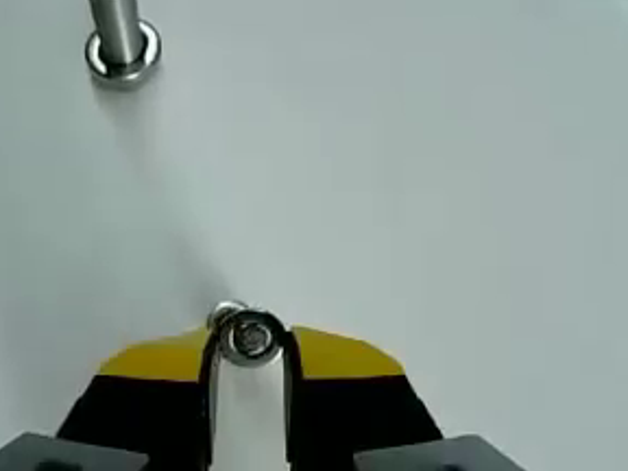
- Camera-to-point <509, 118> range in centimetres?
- Approximately 25.2 centimetres.
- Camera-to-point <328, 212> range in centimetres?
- Approximately 21.1 centimetres.
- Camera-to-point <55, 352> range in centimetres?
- Approximately 16.7 centimetres.
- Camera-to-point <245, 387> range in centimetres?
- Approximately 18.5 centimetres.
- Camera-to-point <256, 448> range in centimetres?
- Approximately 18.0 centimetres.
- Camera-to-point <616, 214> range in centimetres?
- Approximately 25.7 centimetres.
